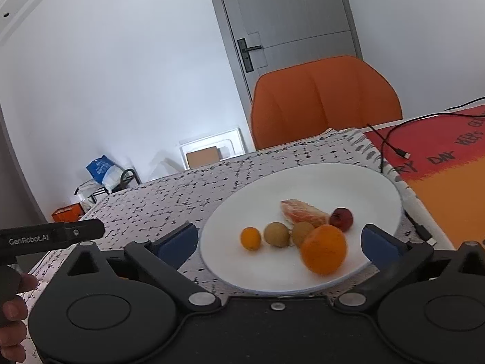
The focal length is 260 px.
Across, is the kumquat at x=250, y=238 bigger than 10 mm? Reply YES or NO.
YES
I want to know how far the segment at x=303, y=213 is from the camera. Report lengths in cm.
~26 cm
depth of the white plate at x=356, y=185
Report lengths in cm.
~28 cm
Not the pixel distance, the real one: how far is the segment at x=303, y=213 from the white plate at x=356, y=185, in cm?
~7 cm
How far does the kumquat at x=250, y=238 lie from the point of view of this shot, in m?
~0.25 m
